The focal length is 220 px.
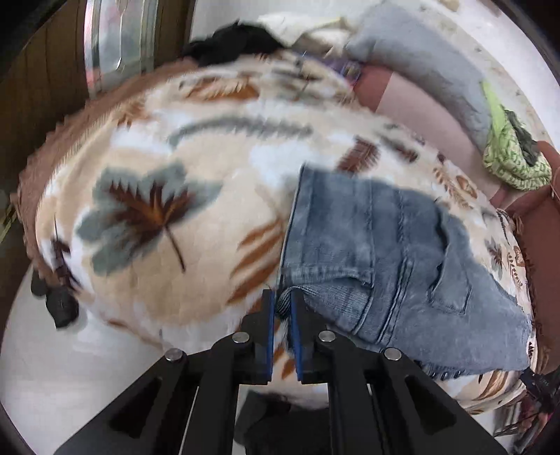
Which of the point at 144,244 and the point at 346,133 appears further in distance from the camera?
the point at 346,133

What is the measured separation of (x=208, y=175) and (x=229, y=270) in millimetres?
104

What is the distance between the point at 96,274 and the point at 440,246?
320mm

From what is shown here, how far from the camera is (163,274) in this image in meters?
0.153

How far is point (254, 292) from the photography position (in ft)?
0.540

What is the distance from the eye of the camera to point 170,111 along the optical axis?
253 mm

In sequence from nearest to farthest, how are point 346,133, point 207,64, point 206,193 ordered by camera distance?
point 206,193
point 346,133
point 207,64

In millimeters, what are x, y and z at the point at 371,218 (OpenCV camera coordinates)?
(74, -18, 162)

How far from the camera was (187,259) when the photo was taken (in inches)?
6.37

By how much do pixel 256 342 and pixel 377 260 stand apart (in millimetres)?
108

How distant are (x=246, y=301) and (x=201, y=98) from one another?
33.5cm

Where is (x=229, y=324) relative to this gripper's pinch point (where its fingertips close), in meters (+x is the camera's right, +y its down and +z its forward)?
(-0.038, 0.030, 0.023)

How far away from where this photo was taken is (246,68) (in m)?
0.447

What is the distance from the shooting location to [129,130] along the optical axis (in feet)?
0.703

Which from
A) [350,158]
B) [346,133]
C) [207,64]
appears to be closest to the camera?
[350,158]

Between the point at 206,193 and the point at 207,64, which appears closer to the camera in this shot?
the point at 206,193

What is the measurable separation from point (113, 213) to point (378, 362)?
0.756 ft

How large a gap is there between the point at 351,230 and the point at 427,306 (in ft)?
0.290

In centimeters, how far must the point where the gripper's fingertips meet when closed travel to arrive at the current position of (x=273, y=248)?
5.9

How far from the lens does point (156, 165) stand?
0.645ft

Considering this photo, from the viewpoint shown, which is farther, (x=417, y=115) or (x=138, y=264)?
(x=417, y=115)

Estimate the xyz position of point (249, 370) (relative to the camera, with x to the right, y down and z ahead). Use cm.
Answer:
(-1.0, 4.5, 6.4)

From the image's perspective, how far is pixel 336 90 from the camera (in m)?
0.484

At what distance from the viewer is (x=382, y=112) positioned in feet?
1.819

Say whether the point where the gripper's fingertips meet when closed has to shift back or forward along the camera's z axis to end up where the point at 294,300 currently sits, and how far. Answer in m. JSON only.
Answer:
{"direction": "back", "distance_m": 0.025}

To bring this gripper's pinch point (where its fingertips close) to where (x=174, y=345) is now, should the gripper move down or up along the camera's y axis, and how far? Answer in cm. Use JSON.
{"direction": "down", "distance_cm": 5.0}

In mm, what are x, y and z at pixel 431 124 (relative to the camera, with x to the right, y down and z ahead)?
(517, -394, 511)
